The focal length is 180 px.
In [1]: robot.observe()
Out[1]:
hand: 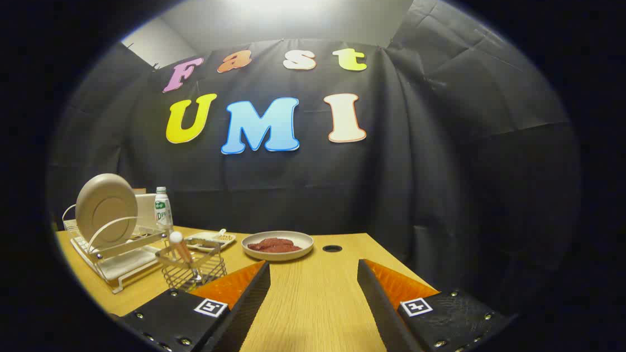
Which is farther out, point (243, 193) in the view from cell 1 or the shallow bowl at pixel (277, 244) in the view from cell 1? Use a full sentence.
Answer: When point (243, 193) in the view from cell 1 and the shallow bowl at pixel (277, 244) in the view from cell 1 are compared by camera distance, the farther is point (243, 193) in the view from cell 1.
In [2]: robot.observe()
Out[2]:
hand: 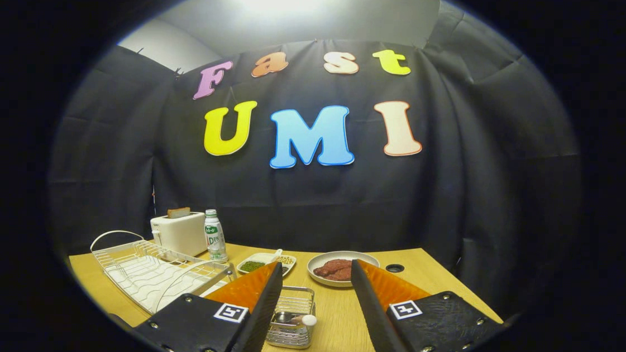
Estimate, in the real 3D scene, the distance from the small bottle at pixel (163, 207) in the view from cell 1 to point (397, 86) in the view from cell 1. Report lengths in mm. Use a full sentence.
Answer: Taking depth into account, the small bottle at pixel (163, 207) in the view from cell 1 and point (397, 86) in the view from cell 1 are 1134 mm apart.
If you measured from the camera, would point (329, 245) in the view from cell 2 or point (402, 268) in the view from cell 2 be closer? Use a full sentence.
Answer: Checking point (329, 245) in the view from cell 2 against point (402, 268) in the view from cell 2, the one with less depth is point (402, 268) in the view from cell 2.
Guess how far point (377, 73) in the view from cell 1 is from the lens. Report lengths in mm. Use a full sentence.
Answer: The distance between the lens and point (377, 73) in the view from cell 1 is 798 mm.
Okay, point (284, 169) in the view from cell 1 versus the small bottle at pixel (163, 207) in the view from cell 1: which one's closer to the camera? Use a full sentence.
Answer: In the depth comparison of point (284, 169) in the view from cell 1 and the small bottle at pixel (163, 207) in the view from cell 1, the closer one is the small bottle at pixel (163, 207) in the view from cell 1.
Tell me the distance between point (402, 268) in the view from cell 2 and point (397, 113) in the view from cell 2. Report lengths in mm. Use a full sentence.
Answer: Taking depth into account, point (402, 268) in the view from cell 2 and point (397, 113) in the view from cell 2 are 687 mm apart.
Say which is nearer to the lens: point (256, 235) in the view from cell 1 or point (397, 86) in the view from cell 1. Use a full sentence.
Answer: Between point (397, 86) in the view from cell 1 and point (256, 235) in the view from cell 1, the nearer to the camera turns out to be point (256, 235) in the view from cell 1.
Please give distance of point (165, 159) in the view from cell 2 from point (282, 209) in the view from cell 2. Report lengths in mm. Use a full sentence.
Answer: Between point (165, 159) in the view from cell 2 and point (282, 209) in the view from cell 2, the distance is 797 mm.
